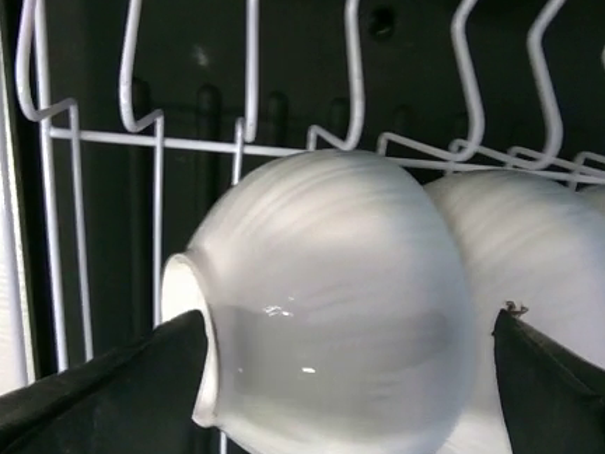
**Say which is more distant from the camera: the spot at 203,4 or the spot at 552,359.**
spot at 203,4

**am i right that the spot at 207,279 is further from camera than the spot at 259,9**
no

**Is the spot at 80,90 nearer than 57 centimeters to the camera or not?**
yes

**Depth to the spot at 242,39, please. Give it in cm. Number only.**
24.6

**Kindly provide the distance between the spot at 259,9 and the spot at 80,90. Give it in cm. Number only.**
8.3

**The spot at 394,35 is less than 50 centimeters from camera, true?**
yes

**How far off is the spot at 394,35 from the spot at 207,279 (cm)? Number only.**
15.2

